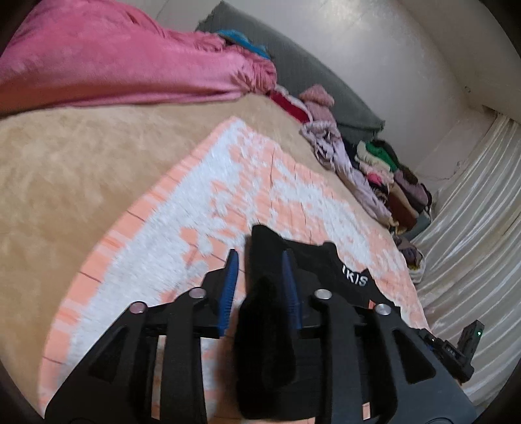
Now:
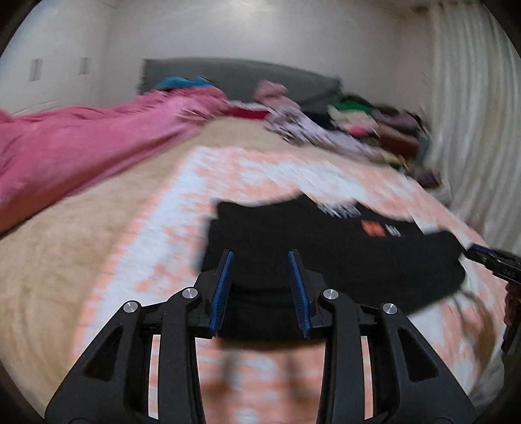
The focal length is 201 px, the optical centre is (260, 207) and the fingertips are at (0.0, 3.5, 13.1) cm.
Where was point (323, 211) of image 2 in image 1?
[342, 272]
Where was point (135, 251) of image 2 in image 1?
[136, 253]
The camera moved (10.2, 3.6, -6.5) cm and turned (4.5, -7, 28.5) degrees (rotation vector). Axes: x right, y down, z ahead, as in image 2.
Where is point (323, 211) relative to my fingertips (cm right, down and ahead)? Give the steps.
Match in image 1: (342, 272)
Lens distortion: too large to triangulate
Estimated depth ≈ 33.5 cm
Right of the camera ≈ 10.9 cm
Down from the camera ≈ 0.7 cm
From the fingertips = (right, down, depth) - fingertips = (10.9, 0.7, 33.5) - (0.0, 3.5, 13.1) = (10.9, -2.8, 20.4) cm
Between the fingers? no
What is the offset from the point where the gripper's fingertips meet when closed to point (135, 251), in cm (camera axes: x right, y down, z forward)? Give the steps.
Match in image 1: (136, 253)
Lens distortion: too large to triangulate
Estimated depth ≈ 21.4 cm
Right of the camera ≈ -15.8 cm
Down from the camera ≈ 5.5 cm
From the fingertips = (right, down, depth) - fingertips = (-15.8, 5.5, 21.4) - (0.0, 3.5, 13.1) = (-15.8, 2.0, 8.3) cm
Between the fingers? no
